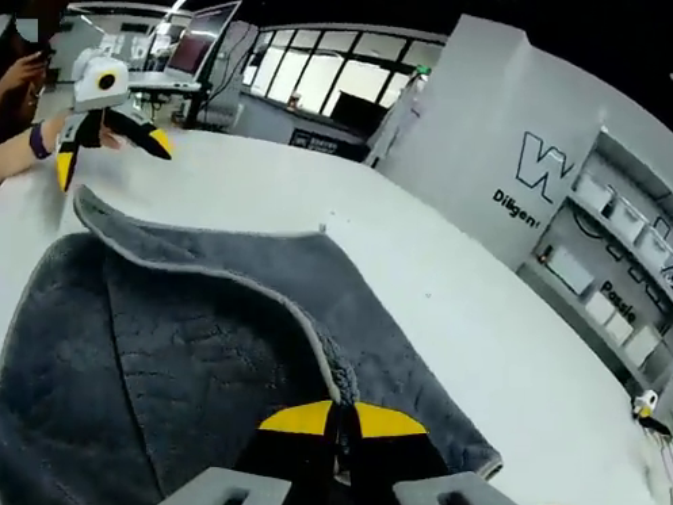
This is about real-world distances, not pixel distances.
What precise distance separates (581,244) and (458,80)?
186.8 centimetres

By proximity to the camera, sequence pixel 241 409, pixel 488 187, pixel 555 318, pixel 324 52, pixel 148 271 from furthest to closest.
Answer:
pixel 324 52, pixel 488 187, pixel 555 318, pixel 148 271, pixel 241 409

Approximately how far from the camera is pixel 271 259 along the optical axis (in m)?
0.308

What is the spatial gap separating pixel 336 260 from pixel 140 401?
26.1 centimetres

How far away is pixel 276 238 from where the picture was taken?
343mm

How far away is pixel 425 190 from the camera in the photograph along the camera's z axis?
2.659 metres

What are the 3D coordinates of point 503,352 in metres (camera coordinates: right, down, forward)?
(0.250, 0.146, 0.358)

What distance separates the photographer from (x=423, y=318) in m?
0.346

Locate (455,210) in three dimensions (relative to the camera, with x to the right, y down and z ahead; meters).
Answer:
(1.122, -0.410, 2.531)

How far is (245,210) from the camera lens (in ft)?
1.298

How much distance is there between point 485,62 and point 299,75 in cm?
377.8

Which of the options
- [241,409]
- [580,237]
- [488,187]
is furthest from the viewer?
[488,187]

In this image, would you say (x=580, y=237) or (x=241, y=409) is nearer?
(x=241, y=409)

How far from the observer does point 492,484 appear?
15.9cm

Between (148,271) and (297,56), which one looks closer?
(148,271)

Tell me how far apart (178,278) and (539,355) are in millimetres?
562

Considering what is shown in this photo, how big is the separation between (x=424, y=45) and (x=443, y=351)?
419.5 centimetres

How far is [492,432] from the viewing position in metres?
0.215

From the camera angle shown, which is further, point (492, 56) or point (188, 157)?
point (492, 56)

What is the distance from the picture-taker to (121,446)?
0.314 ft

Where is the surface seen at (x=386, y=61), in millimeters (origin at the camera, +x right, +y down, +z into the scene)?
(727, -2839, 3507)

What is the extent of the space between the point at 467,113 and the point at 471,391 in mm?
2720

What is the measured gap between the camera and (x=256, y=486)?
0.052 metres
